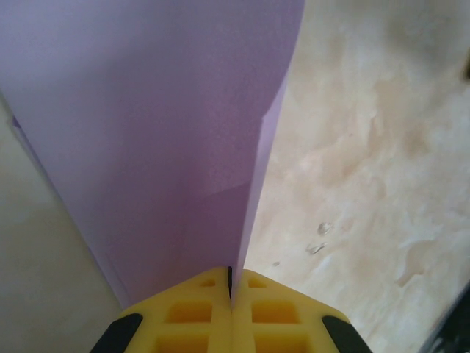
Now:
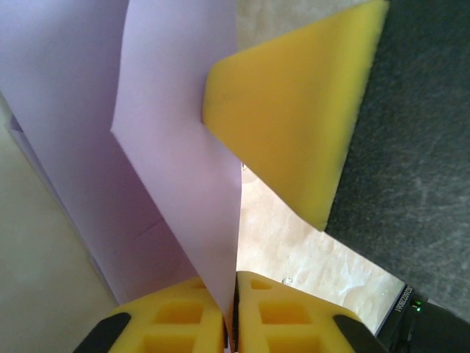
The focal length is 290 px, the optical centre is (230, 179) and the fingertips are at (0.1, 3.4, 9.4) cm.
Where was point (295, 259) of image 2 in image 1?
[334, 203]
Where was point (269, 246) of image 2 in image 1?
[298, 186]
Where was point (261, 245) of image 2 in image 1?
[288, 184]
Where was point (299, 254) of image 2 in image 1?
[339, 198]
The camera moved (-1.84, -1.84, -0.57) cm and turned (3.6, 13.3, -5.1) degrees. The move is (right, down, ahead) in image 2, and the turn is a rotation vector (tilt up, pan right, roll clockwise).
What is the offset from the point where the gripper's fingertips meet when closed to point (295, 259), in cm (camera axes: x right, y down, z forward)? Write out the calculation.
In image 1: (334, 203)
Lens distortion: small
With the camera's turn undone = (334, 203) rotated by (-3.6, -13.3, 5.1) degrees = (260, 226)
Disparity in x = 260 - 295 = -35 px
Pixels from centre = 260 - 230 = 30 px
Depth = (focal length * move right - pixels from centre * move ahead) / disparity = (290 * (-1.84) - 30 * (-0.57)) / (-35) = (-533.6 - (-17.1)) / (-35) = -516.5 / (-35) = 14.8 cm
Right of the camera = (x - centre x) * depth / focal length = (295 - 230) * 14.8 / 290 = 3.3 cm
Down from the camera = (y - centre y) * depth / focal length = (259 - 179) * 14.8 / 290 = 4.1 cm
From the fingertips = (right, down, depth) - fingertips = (3.3, 4.1, 14.8) - (0.1, 3.4, 9.4) = (3.2, 0.7, 5.4) cm
Is that point where the fingertips would close? no
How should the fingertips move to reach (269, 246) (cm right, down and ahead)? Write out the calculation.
In image 1: (298, 186)
Lens distortion: small
With the camera's turn undone = (298, 186) rotated by (-3.6, -13.3, 5.1) degrees = (228, 207)
Disparity in x = 228 - 269 = -41 px
Pixels from centre = 228 - 230 = -2 px
Depth = (focal length * move right - pixels from centre * move ahead) / disparity = (290 * (-1.84) - (-2) * (-0.57)) / (-41) = (-533.6 - 1.14) / (-41) = -534.74 / (-41) = 13.0 cm
Right of the camera = (x - centre x) * depth / focal length = (269 - 230) * 13.0 / 290 = 1.7 cm
Down from the camera = (y - centre y) * depth / focal length = (246 - 179) * 13.0 / 290 = 3.0 cm
From the fingertips = (right, down, depth) - fingertips = (1.7, 3.0, 13.0) - (0.1, 3.4, 9.4) = (1.6, -0.4, 3.6) cm
Is that point where the fingertips would close? no
